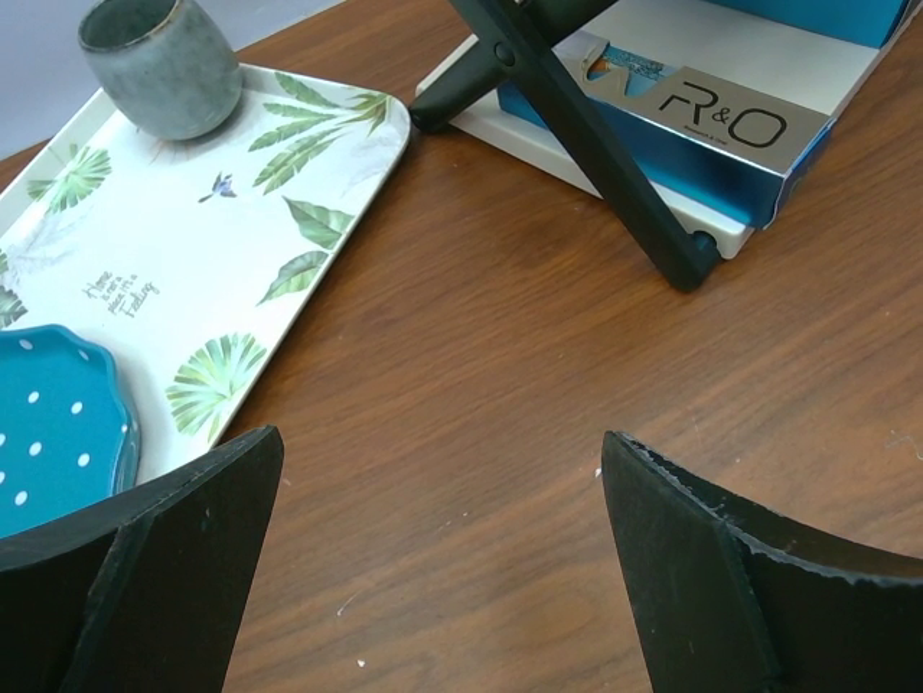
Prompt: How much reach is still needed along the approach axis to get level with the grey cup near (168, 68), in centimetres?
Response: ~32.5 cm

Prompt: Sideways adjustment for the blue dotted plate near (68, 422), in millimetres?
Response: left by 237 mm

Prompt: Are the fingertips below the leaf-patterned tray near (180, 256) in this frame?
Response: yes

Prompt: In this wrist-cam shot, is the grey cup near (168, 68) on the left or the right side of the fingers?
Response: left

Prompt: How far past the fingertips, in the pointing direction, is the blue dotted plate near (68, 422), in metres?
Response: ~0.115 m

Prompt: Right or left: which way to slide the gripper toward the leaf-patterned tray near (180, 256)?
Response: left

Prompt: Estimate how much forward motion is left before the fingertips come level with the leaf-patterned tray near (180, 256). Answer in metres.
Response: ~0.236 m

